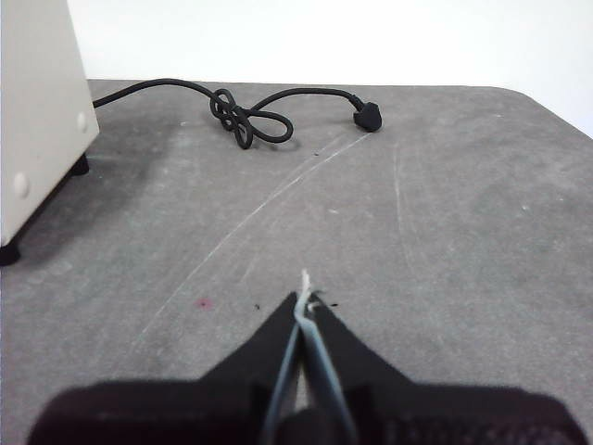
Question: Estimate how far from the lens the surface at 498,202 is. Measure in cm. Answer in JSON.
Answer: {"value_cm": 41.7}

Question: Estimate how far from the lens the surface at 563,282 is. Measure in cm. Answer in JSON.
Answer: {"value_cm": 32.0}

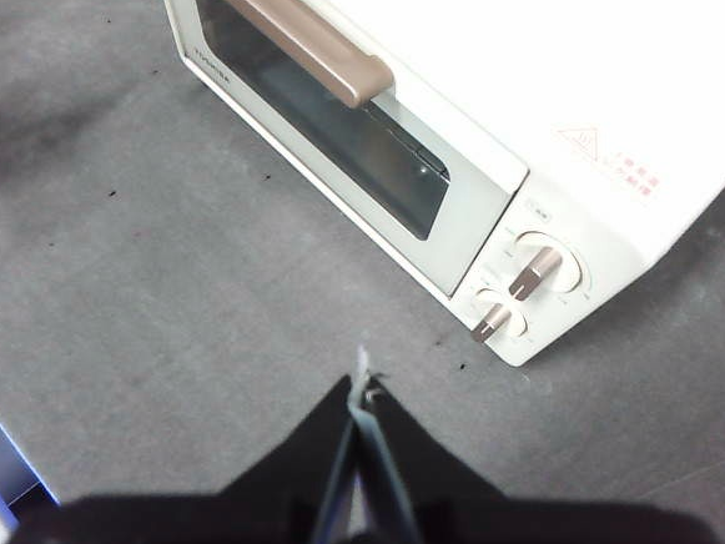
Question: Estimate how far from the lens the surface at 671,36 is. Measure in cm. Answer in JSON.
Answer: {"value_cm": 27.4}

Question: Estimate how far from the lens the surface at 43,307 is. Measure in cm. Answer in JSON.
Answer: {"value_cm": 39.8}

